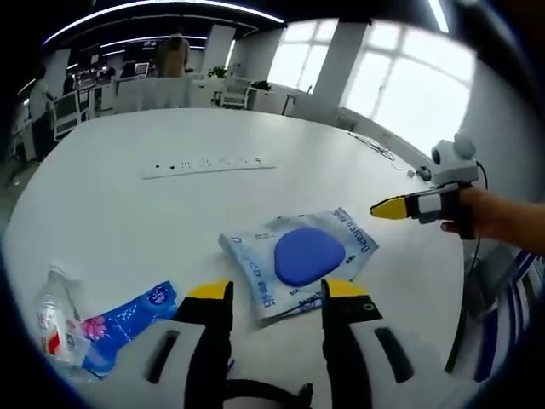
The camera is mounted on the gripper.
<question>How far from the camera would you say the spot at pixel [284, 313] is, in centimeters? Digits only.</question>
<answer>15.6</answer>
<question>How much distance separates the camera from the spot at pixel [203, 250], in centimeters? Digits only.</question>
<answer>19.9</answer>
<question>How far does the spot at pixel [307, 297] lie from the point of view of this shot, in centimeters? Digits only.</question>
<answer>17.7</answer>
<question>From the camera, how far is the spot at pixel [295, 258], in centimeters? Digits only.</question>
<answer>21.2</answer>
<question>What distance separates the spot at pixel [329, 54] from the camera, in centimeters? Digits only.</question>
<answer>218.2</answer>
<question>Which is closer to the camera if you compare the spot at pixel [274, 110] and the spot at pixel [316, 181]?</question>
<answer>spot at pixel [316, 181]</answer>
<question>I'd like to know the distance between the spot at pixel [295, 258] and the spot at pixel [329, 54]. Measure in centimeters. Digits only.</question>
<answer>334.9</answer>
